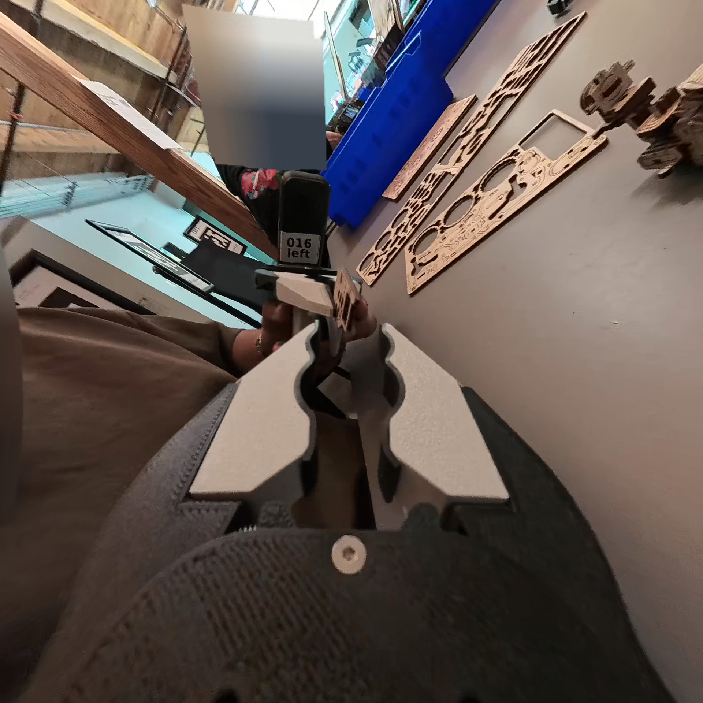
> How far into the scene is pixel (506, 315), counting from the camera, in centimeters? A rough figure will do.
Roughly 18 centimeters.
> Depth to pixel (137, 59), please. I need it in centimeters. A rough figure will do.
Roughly 365 centimeters.
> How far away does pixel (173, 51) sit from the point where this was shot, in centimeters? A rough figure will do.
Roughly 444 centimeters.
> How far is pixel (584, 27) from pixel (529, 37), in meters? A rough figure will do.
Roughly 0.13 meters.
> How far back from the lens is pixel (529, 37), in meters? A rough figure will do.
Roughly 0.37 meters.
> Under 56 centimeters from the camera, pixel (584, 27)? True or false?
True.
